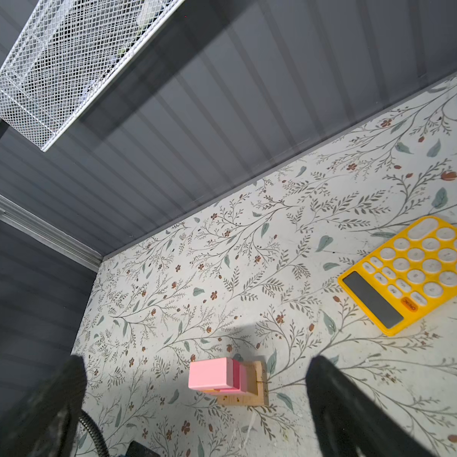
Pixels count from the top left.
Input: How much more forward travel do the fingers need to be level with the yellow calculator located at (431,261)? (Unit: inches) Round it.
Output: 7
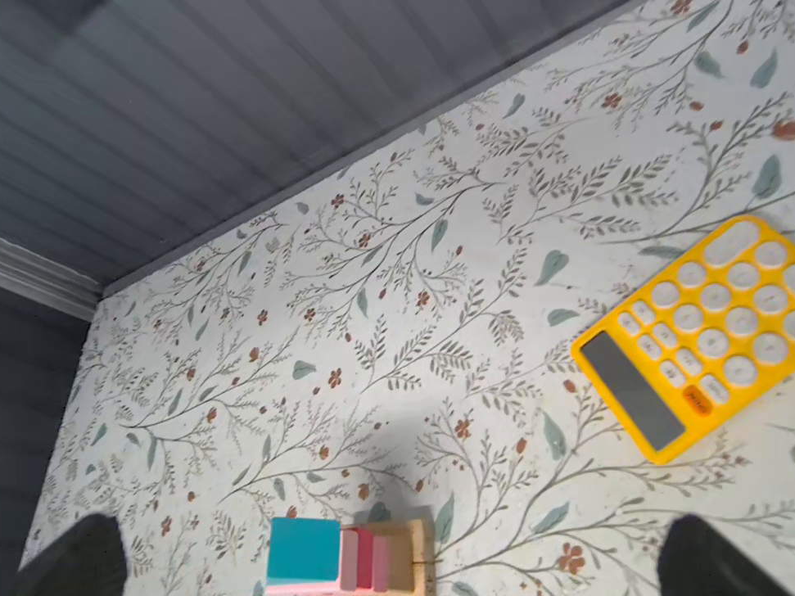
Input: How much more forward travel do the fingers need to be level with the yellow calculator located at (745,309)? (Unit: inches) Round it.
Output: 8
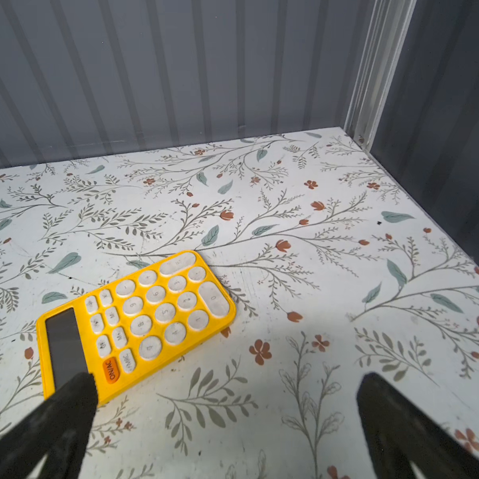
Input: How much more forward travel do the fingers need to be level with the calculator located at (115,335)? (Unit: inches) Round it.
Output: 3
